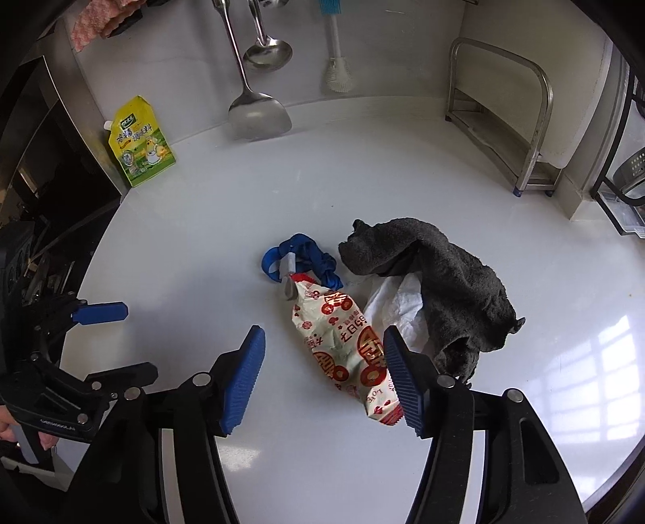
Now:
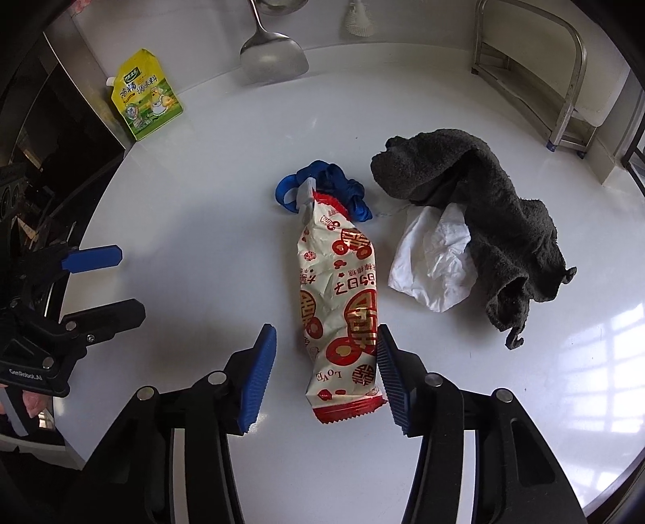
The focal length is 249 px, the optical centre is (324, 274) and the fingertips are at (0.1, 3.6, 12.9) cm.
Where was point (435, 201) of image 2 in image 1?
[396, 272]
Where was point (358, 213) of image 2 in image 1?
[330, 286]
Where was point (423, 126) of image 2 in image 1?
[393, 188]
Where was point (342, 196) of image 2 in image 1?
[316, 270]
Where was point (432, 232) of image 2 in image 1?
[390, 302]
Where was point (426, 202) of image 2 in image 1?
[387, 273]
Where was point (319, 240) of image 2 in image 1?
[310, 310]
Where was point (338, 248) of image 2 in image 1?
[326, 309]
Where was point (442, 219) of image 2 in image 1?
[399, 289]
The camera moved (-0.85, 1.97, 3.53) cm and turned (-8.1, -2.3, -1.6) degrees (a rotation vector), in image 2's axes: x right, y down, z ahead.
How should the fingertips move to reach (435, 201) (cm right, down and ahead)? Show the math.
Match in image 1: (396, 272)
Lens distortion: too large to triangulate
Depth ≈ 13.4 cm
Right of the camera ≈ 6.7 cm
Down from the camera ≈ -4.4 cm
From the fingertips = (right, down, depth) - fingertips = (6.7, -4.4, 13.4) - (0.1, 3.6, 12.9) = (6.6, -8.0, 0.5) cm
Between the fingers? no
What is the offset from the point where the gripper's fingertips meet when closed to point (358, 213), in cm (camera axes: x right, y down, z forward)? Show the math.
Match in image 1: (330, 286)
Lens distortion: small
Without the rotation = (330, 286) rotated by (8.1, 2.3, 1.6) degrees = (340, 251)
Shift in y = 251 - 213 = 38 px
Pixels from centre = 251 - 274 = -23 px
Depth = (focal length * move down - pixels from centre * move ahead) / shift = (249 * 1.97 - (-23) * 3.53) / 38 = (490.53 - (-81.19)) / 38 = 571.72 / 38 = 15.0 cm
Right of the camera = (x - centre x) * depth / focal length = (358 - 324) * 15.0 / 249 = 2.0 cm
Down from the camera = (y - centre y) * depth / focal length = (213 - 274) * 15.0 / 249 = -3.7 cm
From the fingertips = (right, down, depth) - fingertips = (2.0, -3.7, 15.0) - (0.1, 3.6, 12.9) = (1.9, -7.3, 2.1) cm
Between the fingers? no
